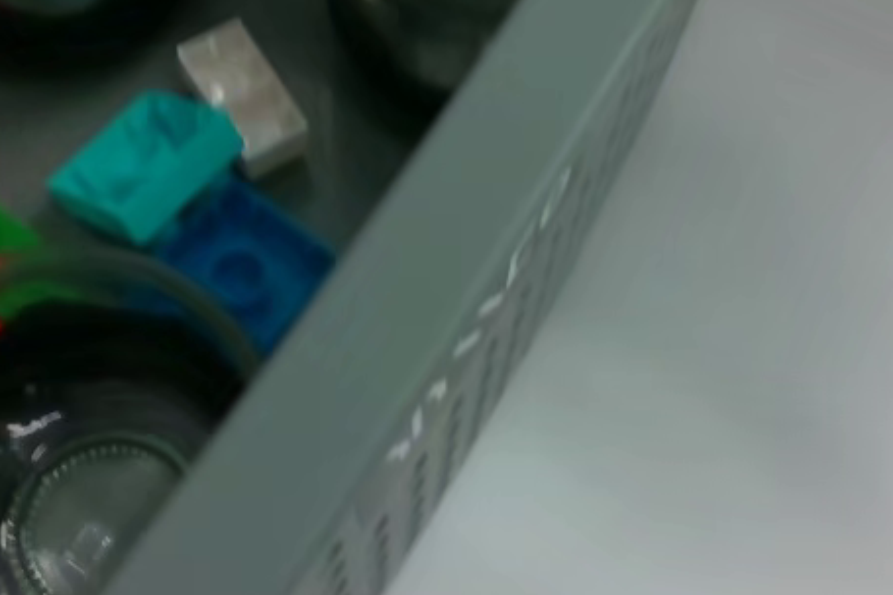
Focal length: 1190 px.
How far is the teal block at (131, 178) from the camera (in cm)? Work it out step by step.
Physical size ≈ 3.5 cm
Endpoints: (87, 223), (206, 106)
Apparent size = √((206 - 87)² + (223 - 106)²) = 167 px
Distance = focal length · physical size / apparent size = 1190 · 3.5 / 167 = 24.9 cm
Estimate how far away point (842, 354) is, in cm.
25.6
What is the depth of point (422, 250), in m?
0.089
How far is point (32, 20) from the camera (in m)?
0.253
